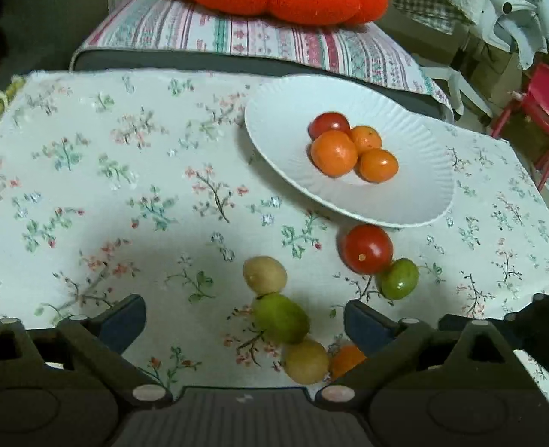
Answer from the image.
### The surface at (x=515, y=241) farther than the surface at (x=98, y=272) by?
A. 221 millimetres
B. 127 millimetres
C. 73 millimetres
B. 127 millimetres

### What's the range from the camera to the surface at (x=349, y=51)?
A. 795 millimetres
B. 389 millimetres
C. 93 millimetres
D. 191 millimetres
B. 389 millimetres

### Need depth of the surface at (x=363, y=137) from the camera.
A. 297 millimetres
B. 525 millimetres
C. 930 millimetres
A. 297 millimetres

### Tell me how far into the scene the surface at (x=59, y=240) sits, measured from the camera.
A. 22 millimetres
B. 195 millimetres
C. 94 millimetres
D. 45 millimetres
B. 195 millimetres

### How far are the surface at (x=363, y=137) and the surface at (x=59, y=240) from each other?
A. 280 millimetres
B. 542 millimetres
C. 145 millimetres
A. 280 millimetres

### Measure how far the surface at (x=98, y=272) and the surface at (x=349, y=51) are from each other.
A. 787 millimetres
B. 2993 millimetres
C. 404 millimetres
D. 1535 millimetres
C. 404 millimetres

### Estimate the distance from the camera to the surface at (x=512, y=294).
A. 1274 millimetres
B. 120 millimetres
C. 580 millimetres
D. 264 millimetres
D. 264 millimetres

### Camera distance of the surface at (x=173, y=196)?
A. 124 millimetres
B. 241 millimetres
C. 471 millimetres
B. 241 millimetres

